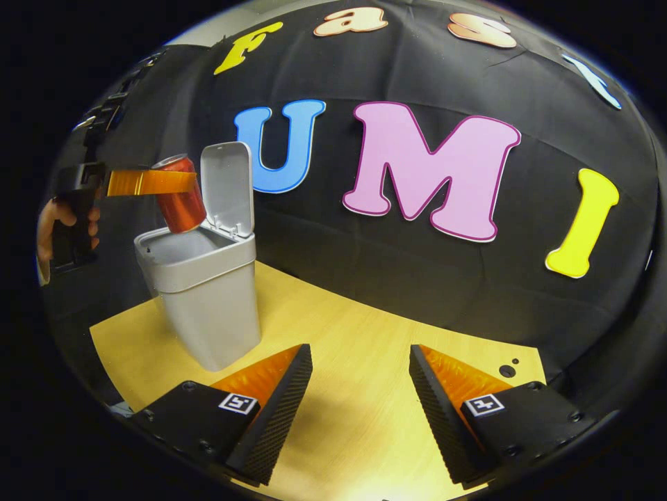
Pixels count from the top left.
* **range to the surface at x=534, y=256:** 0.338 m
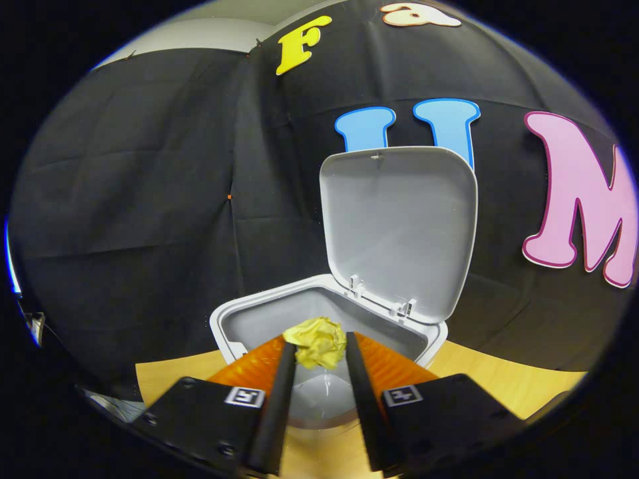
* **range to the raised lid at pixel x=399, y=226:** 0.198 m
